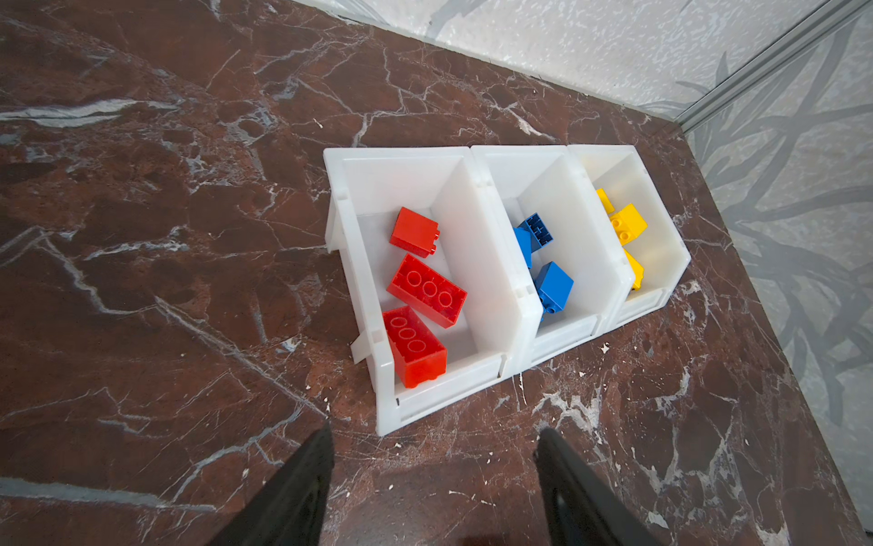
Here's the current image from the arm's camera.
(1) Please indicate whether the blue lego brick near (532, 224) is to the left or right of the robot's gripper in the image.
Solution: right
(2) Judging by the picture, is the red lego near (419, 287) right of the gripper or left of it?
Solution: left
